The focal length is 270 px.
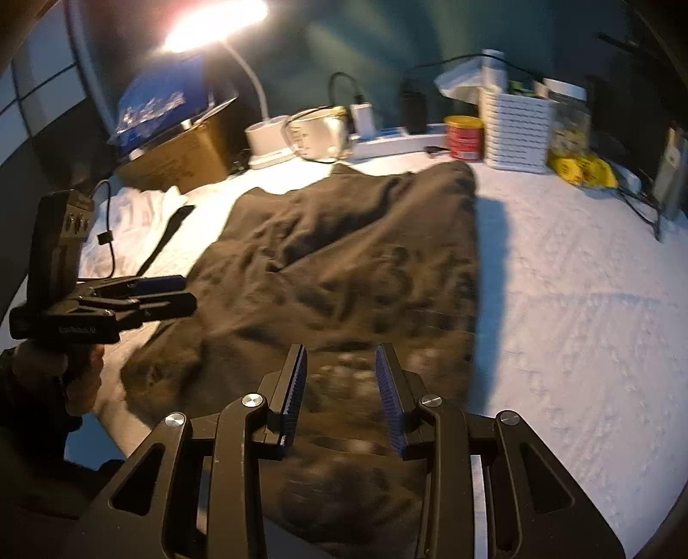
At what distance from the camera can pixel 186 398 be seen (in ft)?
0.551

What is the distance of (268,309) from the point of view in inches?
7.97

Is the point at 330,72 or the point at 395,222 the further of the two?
the point at 330,72

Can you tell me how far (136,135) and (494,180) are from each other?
63.3 cm

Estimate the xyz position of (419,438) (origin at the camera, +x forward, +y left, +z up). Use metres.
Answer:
(0.063, -0.022, -0.045)

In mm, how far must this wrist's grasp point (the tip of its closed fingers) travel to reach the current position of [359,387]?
46

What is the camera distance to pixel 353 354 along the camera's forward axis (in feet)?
0.568

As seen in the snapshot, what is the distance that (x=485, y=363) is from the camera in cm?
15.3

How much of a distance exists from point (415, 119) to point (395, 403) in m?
0.414

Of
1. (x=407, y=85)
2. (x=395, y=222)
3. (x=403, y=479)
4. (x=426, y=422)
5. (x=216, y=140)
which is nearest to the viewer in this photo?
(x=426, y=422)

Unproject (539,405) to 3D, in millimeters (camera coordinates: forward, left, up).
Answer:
(121, -129, -81)

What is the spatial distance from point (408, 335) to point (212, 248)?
0.788ft

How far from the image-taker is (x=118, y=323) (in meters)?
0.115

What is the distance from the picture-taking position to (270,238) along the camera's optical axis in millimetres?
246

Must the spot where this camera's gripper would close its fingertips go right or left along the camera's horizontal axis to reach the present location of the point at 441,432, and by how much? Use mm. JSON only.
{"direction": "right", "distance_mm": 27}

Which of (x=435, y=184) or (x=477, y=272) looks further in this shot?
(x=435, y=184)

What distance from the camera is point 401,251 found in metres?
0.195

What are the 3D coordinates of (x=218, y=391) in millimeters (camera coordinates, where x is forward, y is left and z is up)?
(175, 93, -85)

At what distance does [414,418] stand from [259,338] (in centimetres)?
14.6

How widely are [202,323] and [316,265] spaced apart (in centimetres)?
11.7

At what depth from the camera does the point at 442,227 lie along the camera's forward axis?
0.199 metres

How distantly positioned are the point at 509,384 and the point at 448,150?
14.18 inches

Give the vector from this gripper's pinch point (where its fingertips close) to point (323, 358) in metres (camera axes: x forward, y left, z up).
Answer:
(0.050, 0.013, -0.018)

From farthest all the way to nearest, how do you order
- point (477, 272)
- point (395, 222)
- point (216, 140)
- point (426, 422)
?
point (216, 140) → point (395, 222) → point (477, 272) → point (426, 422)

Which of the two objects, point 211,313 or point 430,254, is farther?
point 211,313

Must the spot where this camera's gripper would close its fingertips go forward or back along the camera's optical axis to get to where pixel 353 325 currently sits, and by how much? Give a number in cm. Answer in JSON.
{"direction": "forward", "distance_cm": 5.2}

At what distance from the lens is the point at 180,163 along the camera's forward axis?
0.415 m
